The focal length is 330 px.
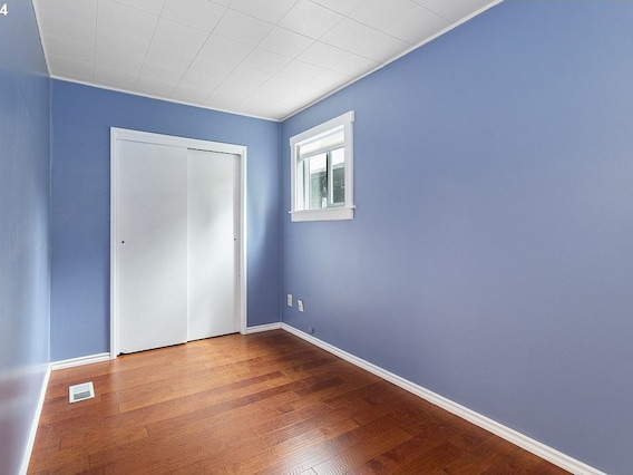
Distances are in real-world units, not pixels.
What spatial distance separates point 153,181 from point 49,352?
180 cm

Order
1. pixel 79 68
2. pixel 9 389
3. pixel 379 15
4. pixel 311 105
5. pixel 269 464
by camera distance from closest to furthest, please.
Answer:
pixel 9 389 → pixel 269 464 → pixel 379 15 → pixel 79 68 → pixel 311 105

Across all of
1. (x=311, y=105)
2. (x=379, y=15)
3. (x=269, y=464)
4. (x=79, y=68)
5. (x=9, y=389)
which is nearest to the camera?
(x=9, y=389)

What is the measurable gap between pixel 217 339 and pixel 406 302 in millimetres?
2249

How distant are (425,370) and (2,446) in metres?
2.31

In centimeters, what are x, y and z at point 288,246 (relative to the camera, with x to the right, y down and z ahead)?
(-35, 12, 403)

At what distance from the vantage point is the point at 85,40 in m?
2.33

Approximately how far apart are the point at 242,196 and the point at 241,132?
2.50 feet

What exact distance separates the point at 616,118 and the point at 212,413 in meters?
2.79

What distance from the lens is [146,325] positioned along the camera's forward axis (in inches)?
133

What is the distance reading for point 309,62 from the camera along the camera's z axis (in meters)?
2.69

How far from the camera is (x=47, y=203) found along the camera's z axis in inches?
108

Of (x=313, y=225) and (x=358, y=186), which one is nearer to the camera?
(x=358, y=186)

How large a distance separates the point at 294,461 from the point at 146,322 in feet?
7.57

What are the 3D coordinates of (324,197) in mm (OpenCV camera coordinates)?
(90, -427, 3590)

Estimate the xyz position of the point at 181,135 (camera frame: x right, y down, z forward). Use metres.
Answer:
(-1.45, -1.09, 3.53)

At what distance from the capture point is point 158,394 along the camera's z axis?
2.47m

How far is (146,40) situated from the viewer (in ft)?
7.66

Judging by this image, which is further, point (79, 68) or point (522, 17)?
point (79, 68)

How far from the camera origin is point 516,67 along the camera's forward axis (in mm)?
1901

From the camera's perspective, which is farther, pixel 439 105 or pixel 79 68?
pixel 79 68

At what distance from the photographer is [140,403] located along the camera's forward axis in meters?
2.34

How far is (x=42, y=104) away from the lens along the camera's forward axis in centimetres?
245
